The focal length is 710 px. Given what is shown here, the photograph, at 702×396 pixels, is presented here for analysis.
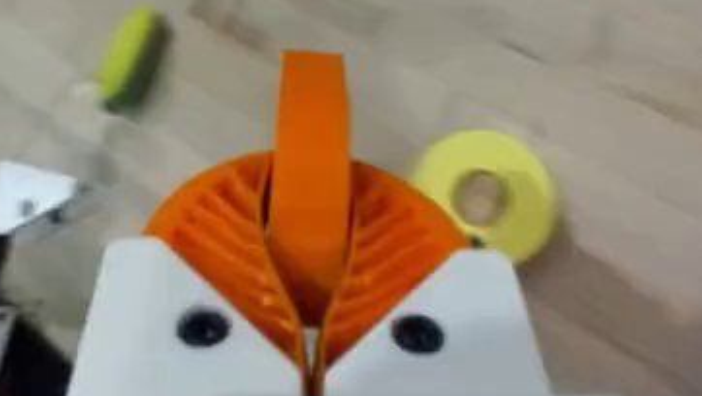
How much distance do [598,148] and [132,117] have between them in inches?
13.94

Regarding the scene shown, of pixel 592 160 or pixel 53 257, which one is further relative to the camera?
pixel 53 257

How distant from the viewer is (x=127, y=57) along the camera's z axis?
542 mm

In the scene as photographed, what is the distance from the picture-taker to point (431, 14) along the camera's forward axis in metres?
0.508

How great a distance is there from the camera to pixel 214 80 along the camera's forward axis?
552 millimetres

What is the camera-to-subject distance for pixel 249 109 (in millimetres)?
540

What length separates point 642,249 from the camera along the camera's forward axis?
45.2 cm

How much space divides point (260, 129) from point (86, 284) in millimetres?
192

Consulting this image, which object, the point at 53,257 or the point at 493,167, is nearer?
the point at 493,167

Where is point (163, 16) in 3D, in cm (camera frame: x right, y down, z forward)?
(-15.7, -15.2, 57.3)

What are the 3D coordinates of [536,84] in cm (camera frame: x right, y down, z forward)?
(12.3, -7.7, 48.2)

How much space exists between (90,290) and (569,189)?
1.211 feet

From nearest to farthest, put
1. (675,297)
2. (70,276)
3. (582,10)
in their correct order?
(675,297), (582,10), (70,276)

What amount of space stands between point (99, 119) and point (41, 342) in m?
0.186

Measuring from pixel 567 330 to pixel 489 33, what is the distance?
0.660 feet

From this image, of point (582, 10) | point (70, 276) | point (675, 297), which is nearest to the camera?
point (675, 297)

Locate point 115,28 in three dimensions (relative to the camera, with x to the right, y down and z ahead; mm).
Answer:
(-203, -146, 585)

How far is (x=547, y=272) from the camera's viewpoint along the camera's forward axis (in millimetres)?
465

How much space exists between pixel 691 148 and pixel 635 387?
147mm

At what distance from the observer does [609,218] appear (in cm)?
45.9

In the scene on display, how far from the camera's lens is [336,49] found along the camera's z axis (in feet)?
1.720

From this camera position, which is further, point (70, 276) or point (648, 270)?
point (70, 276)

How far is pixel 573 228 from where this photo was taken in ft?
1.523
